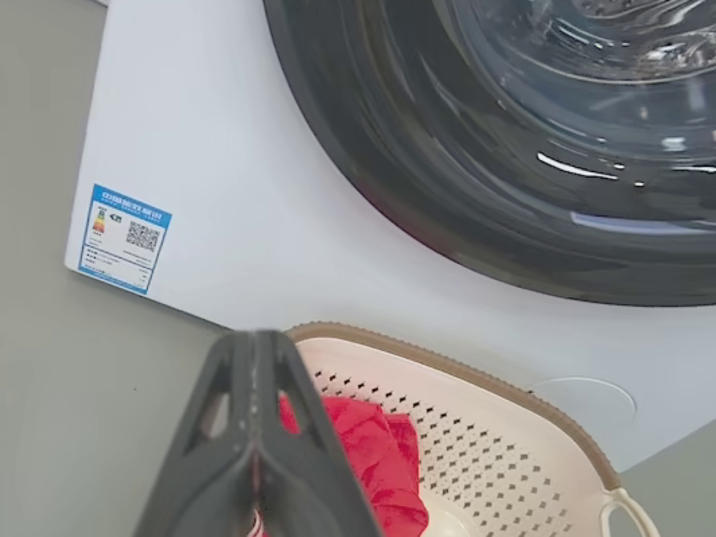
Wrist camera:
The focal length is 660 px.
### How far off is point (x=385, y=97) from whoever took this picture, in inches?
18.3

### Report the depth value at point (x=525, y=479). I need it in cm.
59.6

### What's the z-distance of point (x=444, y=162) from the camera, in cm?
48.5

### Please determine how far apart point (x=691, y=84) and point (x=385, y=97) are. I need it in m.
0.213

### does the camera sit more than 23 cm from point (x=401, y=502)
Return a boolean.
True

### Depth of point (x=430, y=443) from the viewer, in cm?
60.6

